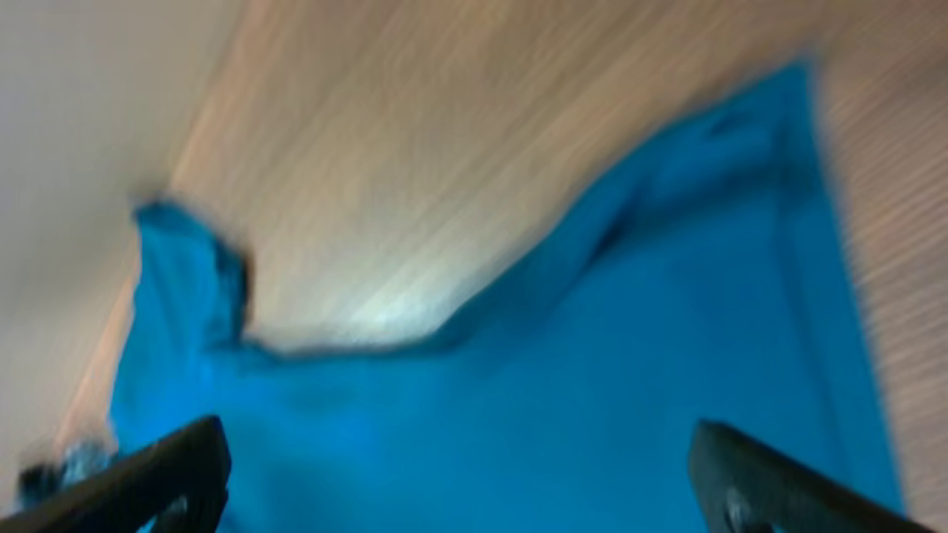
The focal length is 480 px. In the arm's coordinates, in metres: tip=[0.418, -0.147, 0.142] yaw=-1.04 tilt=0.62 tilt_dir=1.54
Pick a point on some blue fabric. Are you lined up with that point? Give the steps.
Blue fabric: pixel (670, 317)
Going straight down, the gripper lands at: (641, 309)
Offset right in the picture: about 0.013 m
Offset up in the picture: about -0.002 m
Picture right, in the arm's axes = (cos(yaw), sin(yaw)) = (cos(-1.04), sin(-1.04)) = (0.506, -0.862)
Picture up, in the arm's axes = (-sin(yaw), cos(yaw)) = (0.862, 0.506)
Move = offset right * picture right + offset up * picture up = 0.013 * (0.506, -0.862) + (-0.002) * (0.862, 0.506) = (0.005, -0.012) m
Target = tip + move = (0.418, -0.147) + (0.005, -0.012) = (0.423, -0.159) m
Distance to move = sqrt(0.005^2 + (-0.012)^2) = 0.013 m
Lined up (within 0.02 m)? 0.013 < 0.02, so yes
